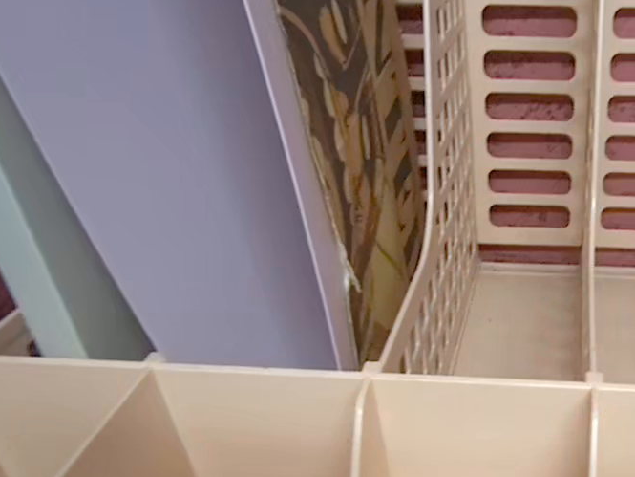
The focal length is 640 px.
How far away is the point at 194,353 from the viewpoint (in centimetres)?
26.5

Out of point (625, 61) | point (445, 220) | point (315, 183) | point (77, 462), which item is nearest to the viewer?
point (77, 462)

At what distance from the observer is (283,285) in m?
0.248

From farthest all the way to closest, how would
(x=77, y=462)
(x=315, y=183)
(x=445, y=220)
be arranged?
(x=445, y=220) → (x=315, y=183) → (x=77, y=462)

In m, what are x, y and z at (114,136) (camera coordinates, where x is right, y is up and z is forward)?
(-0.056, 0.026, 0.234)

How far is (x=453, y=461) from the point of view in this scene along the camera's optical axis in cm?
23.2

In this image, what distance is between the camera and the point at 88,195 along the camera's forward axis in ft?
0.802

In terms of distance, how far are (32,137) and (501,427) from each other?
0.567 feet

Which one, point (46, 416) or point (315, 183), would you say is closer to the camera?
point (315, 183)

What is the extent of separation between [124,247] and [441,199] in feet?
0.517

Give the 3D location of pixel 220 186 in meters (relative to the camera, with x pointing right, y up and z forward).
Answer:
(-0.028, 0.014, 0.234)

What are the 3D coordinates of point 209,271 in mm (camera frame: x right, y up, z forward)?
(-34, -12, 248)

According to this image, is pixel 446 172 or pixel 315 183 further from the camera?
pixel 446 172

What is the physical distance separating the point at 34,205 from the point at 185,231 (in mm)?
46

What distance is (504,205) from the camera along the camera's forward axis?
1.491ft

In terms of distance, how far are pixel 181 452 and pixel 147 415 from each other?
24 mm

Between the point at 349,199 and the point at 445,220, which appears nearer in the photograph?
the point at 349,199

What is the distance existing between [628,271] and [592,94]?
0.126m

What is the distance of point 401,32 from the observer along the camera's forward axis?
0.433m

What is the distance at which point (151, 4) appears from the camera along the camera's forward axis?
21.6 cm

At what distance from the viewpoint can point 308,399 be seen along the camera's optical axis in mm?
239

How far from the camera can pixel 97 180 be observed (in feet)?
0.791

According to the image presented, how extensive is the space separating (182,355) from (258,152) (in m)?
0.082
